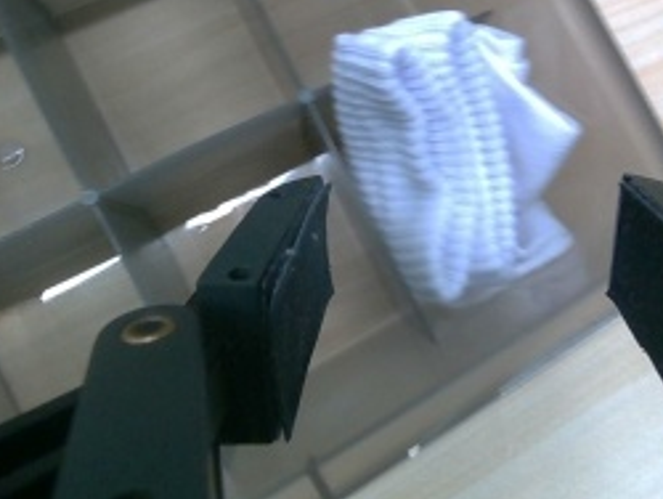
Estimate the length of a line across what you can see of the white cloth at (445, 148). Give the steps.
Real span ≈ 5.2 cm
Edge pixels: (362, 190), (543, 100)
Span in the image = √((543 - 362)² + (190 - 100)²) = 202 px
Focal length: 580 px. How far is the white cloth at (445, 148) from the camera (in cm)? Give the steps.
Depth = focal length · real span / span in the image = 580 · 5.2 / 202 = 14.9 cm
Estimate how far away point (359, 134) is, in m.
0.144
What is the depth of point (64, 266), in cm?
18.1
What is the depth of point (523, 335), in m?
0.124
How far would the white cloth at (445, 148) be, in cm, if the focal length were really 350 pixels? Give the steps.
Depth = focal length · real span / span in the image = 350 · 5.2 / 202 = 9.0 cm
